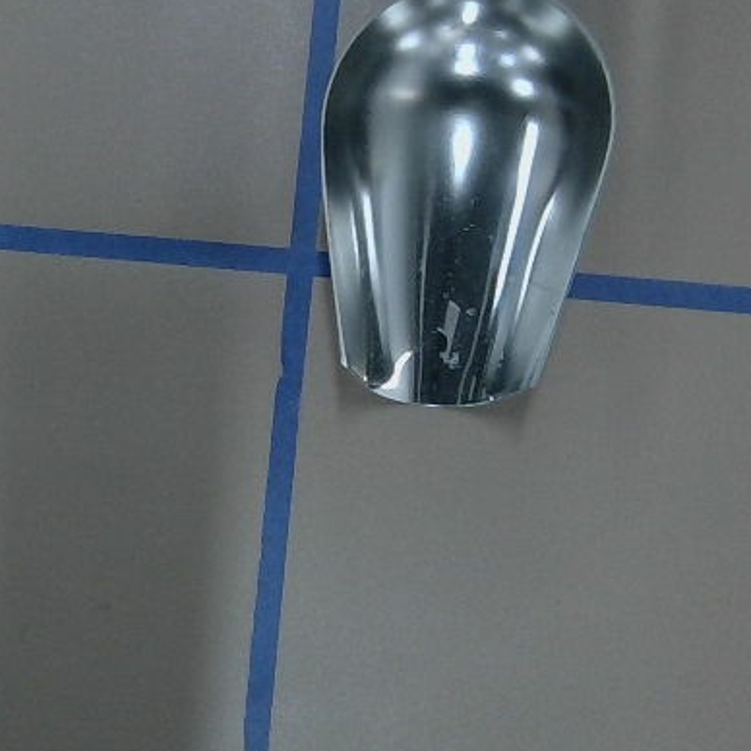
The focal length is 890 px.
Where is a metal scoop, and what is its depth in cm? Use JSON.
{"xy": [471, 213], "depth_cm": 30.1}
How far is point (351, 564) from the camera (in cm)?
33.7
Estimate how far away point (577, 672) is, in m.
0.331
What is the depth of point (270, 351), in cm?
34.1
